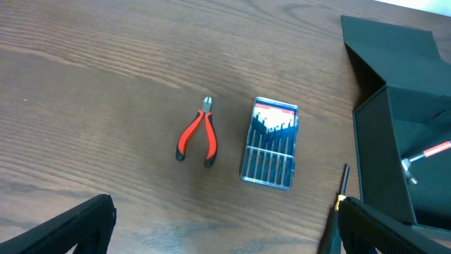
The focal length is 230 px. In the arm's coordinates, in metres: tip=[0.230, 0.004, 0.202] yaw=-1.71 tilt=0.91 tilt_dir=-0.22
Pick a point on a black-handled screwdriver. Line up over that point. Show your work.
Black-handled screwdriver: at (329, 238)
Where the gripper would land: (207, 228)
Gap right in the image: about 0.155 m
Gap up in the image: about -0.011 m
Image right, in the arm's axes = (cos(yaw), sin(yaw)) = (cos(-1.71), sin(-1.71)) = (-0.139, -0.990)
Image up, in the arm's axes = (-sin(yaw), cos(yaw)) = (0.990, -0.139)
Move = gap right * image right + gap up * image up = 0.155 * (-0.139, -0.990) + (-0.011) * (0.990, -0.139) = (-0.032, -0.152) m
New position = tip + move = (0.230, 0.004) + (-0.032, -0.152) = (0.198, -0.148) m
Distance to move = sqrt((-0.032)^2 + (-0.152)^2) = 0.155 m
Lined up before the move (within 0.02 m)? 0.155 >= 0.02, so no
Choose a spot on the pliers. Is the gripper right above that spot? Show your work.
Pliers: at (204, 113)
Where the gripper would land: (207, 228)
Gap right in the image: about -0.012 m
Gap up in the image: about 0.160 m
Image right, in the arm's axes = (cos(yaw), sin(yaw)) = (cos(-1.71), sin(-1.71)) = (-0.139, -0.990)
Image up, in the arm's axes = (-sin(yaw), cos(yaw)) = (0.990, -0.139)
Move = gap right * image right + gap up * image up = -0.012 * (-0.139, -0.990) + 0.160 * (0.990, -0.139) = (0.160, -0.010) m
New position = tip + move = (0.230, 0.004) + (0.160, -0.010) = (0.390, -0.006) m
Distance to move = sqrt(0.160^2 + (-0.010)^2) = 0.160 m
Lined up (within 0.02 m)? 0.160 >= 0.02, so no
